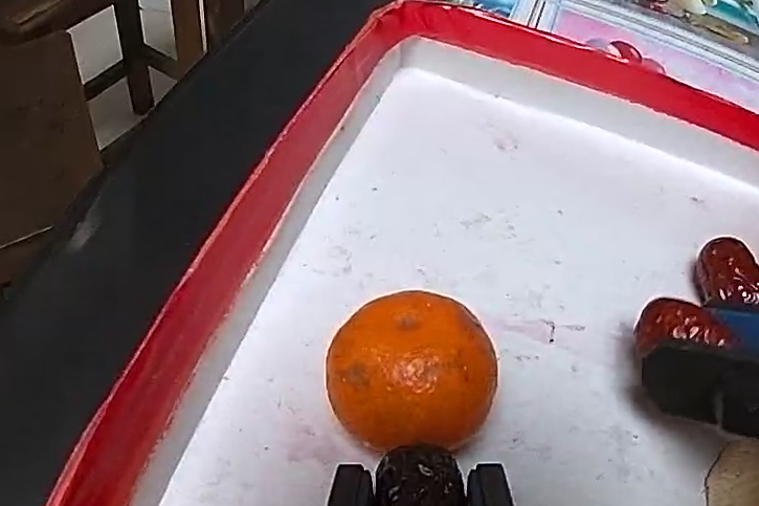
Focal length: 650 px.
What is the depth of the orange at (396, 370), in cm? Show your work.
True span ~ 3.6 cm
Edges: (325, 373), (496, 367)
Span in pixels = sqrt((496 - 325)**2 + (373 - 367)**2) = 171 px
Distance from the camera = focal length * true span / span in pixels = 650 * 3.6 / 171 = 13.7 cm
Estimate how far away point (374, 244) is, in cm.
18.4
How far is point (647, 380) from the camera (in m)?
0.145
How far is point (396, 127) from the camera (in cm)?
21.6
